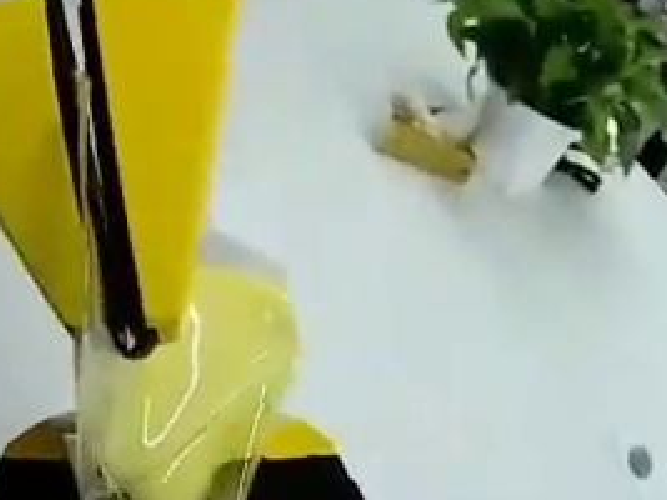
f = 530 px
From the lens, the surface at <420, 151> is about 67.5 centimeters away.
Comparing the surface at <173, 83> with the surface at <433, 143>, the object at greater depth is the surface at <433, 143>.
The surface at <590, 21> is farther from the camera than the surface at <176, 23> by 47.9 centimeters.
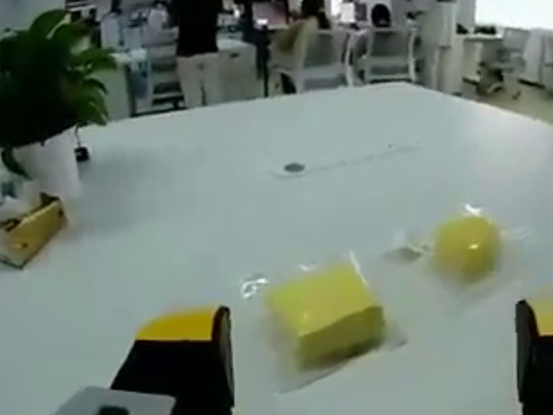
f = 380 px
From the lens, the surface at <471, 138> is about 76.0 centimeters away.
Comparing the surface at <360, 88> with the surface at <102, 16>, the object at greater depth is the surface at <102, 16>.
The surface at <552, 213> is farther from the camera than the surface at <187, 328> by 35.3 centimeters.
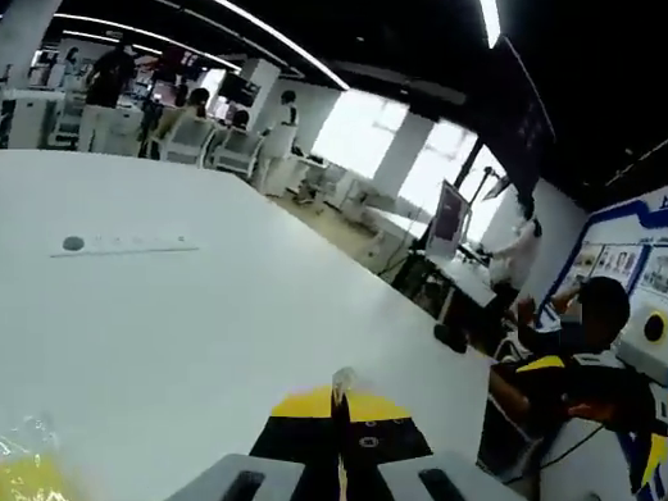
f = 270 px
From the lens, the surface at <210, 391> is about 22.4 centimeters away.
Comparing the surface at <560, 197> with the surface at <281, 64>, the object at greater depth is the surface at <281, 64>.
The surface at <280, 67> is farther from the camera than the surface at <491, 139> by 470.5 centimeters.
